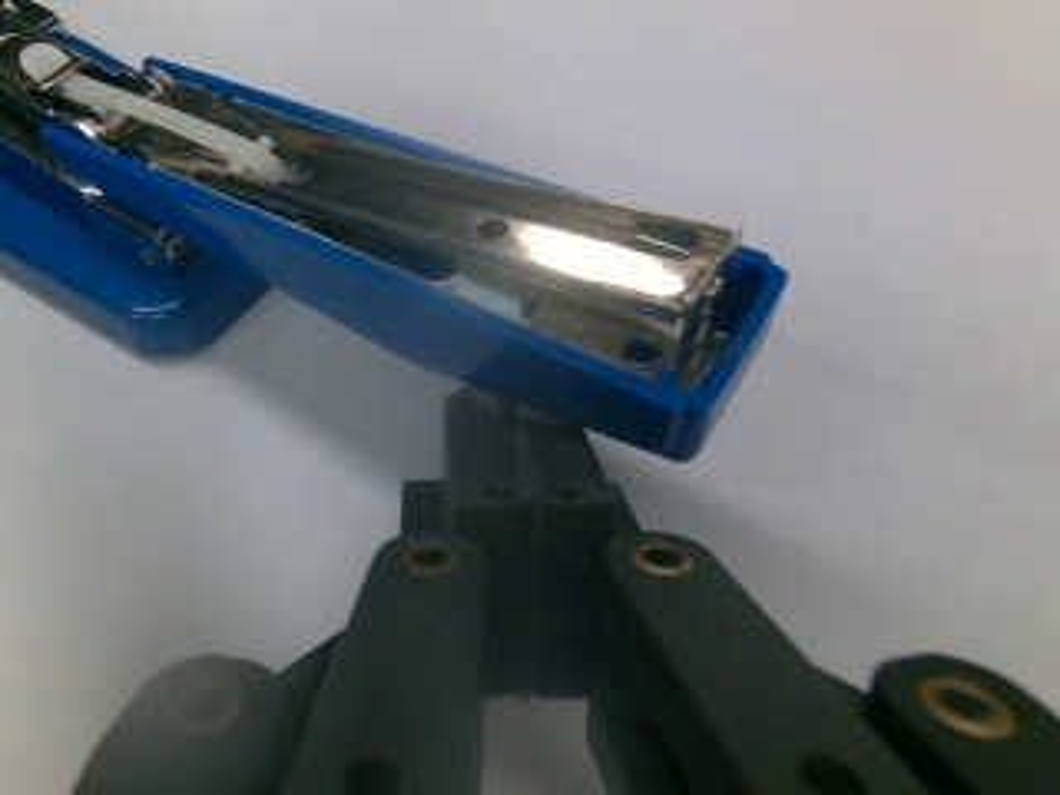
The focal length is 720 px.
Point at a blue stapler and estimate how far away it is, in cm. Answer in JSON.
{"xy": [157, 190], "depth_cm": 11.1}
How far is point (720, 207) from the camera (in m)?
0.148
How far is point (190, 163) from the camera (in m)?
0.112
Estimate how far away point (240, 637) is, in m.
0.103
